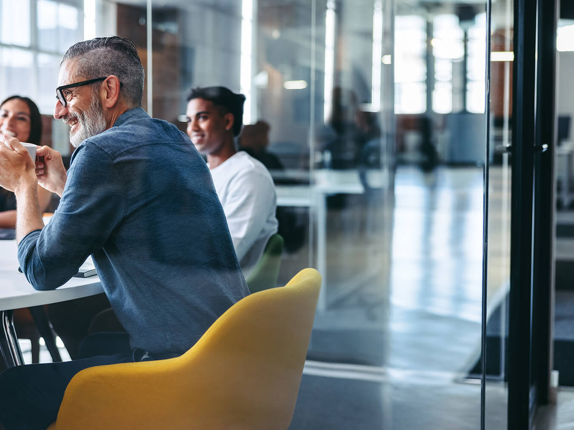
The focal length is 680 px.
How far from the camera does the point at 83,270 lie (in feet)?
5.26

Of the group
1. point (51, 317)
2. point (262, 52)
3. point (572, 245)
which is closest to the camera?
point (51, 317)

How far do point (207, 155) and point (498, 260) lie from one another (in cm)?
142

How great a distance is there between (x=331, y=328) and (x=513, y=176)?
2.06 metres

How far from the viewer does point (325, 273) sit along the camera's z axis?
4.05m

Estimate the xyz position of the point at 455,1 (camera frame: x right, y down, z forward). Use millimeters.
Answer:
(1359, -1725, 5481)

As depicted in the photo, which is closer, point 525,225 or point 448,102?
point 525,225

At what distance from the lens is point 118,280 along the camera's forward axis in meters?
1.42

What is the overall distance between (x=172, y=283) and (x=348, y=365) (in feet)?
6.92

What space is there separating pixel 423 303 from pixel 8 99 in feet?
11.4

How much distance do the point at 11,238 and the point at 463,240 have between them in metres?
5.51

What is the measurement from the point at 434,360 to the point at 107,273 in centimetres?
248

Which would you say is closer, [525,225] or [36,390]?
[36,390]

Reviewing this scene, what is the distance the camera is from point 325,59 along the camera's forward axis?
3.90 m

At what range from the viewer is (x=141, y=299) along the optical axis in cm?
141

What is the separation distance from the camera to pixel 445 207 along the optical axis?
8.42 metres

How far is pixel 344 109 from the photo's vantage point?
12.9ft

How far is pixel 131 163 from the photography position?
1323 mm

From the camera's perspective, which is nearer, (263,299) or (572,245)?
(263,299)

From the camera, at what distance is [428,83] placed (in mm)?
7131

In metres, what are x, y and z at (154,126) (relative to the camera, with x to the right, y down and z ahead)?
(-0.28, -0.18, 1.40)

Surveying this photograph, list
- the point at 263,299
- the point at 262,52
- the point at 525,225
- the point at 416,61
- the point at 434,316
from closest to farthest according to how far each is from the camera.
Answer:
the point at 263,299 → the point at 525,225 → the point at 262,52 → the point at 434,316 → the point at 416,61

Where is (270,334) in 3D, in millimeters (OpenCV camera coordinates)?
(-33, 241, 1362)
